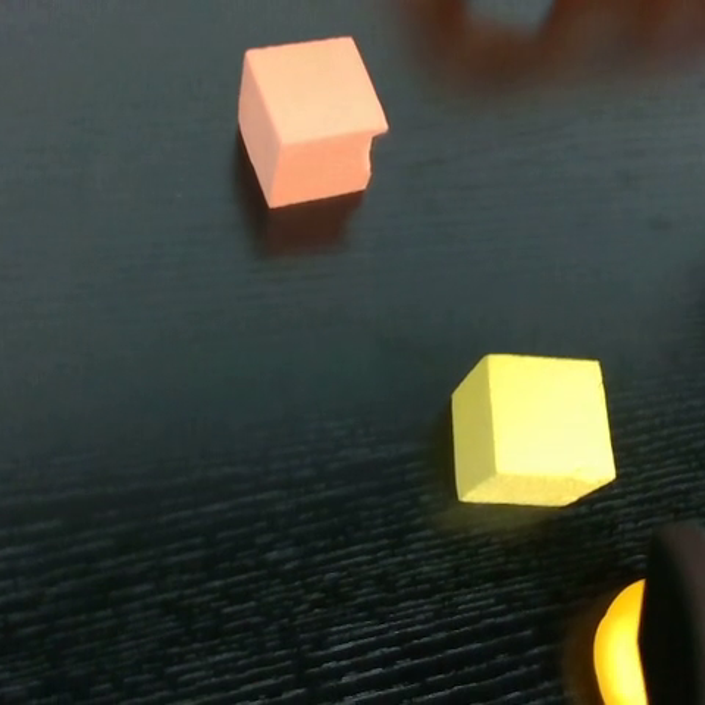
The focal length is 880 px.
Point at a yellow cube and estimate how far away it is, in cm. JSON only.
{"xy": [533, 429], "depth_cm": 25.7}
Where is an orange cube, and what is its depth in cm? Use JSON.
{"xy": [306, 119], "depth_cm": 28.5}
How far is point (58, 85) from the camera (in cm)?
31.6
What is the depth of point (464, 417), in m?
0.280
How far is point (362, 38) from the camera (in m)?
0.356
